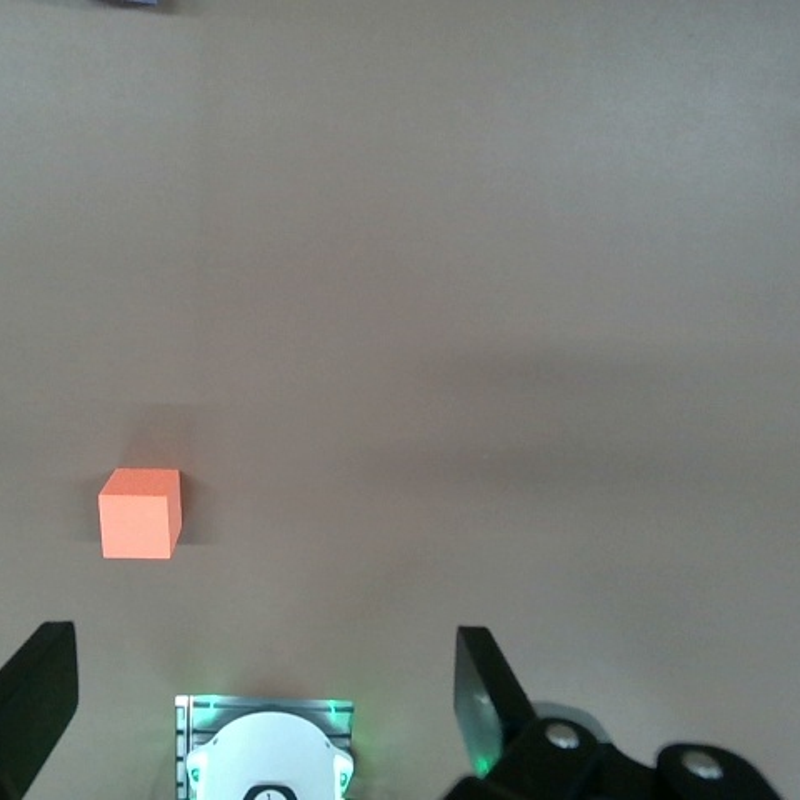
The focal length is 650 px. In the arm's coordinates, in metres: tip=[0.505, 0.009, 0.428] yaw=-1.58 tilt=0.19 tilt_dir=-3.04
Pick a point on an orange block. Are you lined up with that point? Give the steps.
Orange block: at (137, 499)
Spot straight below the gripper: (286, 325)
Offset right in the image ≈ -0.133 m
Offset up in the image ≈ -0.140 m
Image right, in the arm's axes = (cos(yaw), sin(yaw)) = (cos(-1.58), sin(-1.58)) = (-0.009, -1.000)
Image up, in the arm's axes = (-sin(yaw), cos(yaw)) = (1.000, -0.009)
Move = offset right · image right + offset up · image up = -0.133 · (-0.009, -1.000) + (-0.140) · (1.000, -0.009) = (-0.139, 0.134) m
Target = tip + move = (0.505, 0.009) + (-0.139, 0.134) = (0.366, 0.143) m
Distance to move = √((-0.139)² + 0.134²) = 0.193 m
Lined up (within 0.02 m)? 0.193 ≥ 0.02, so no
